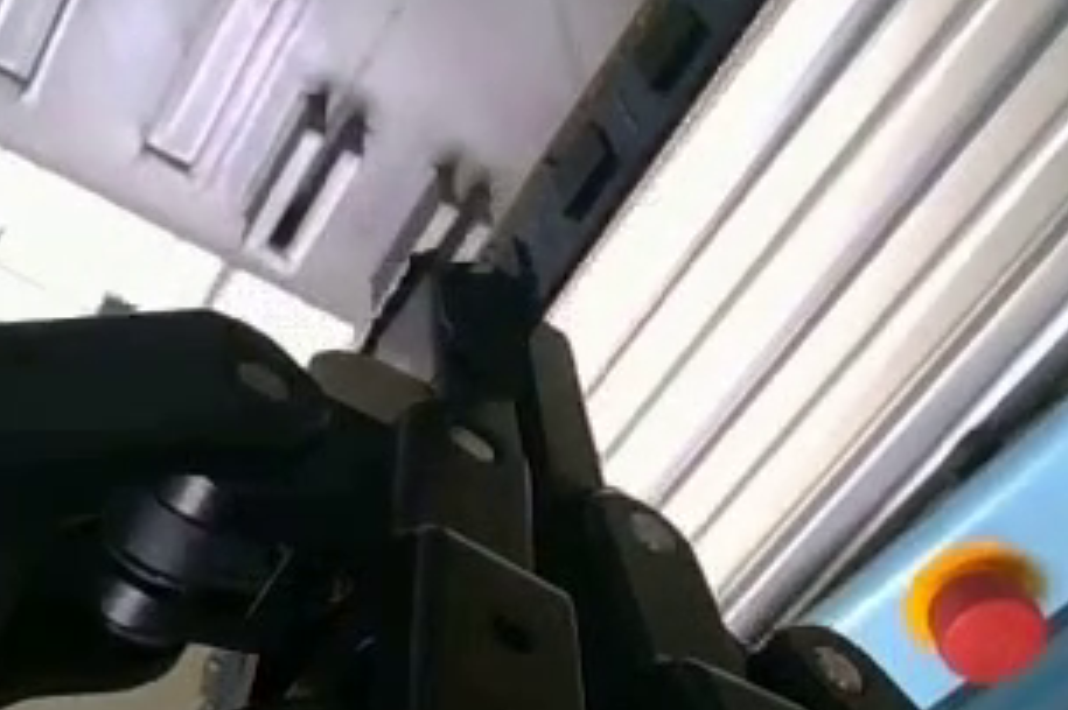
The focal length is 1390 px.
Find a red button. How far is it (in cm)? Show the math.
Location: (985, 620)
Opposite edges: (946, 586), (1025, 665)
Apparent size = √((1025 - 946)² + (665 - 586)²) = 112 px
Real size ≈ 2.9 cm
Distance = focal length × real size / apparent size = 1390 × 2.9 / 112 = 36.0 cm
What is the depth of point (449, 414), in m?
0.125
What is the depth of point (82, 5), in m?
0.320
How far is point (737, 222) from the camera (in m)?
0.361
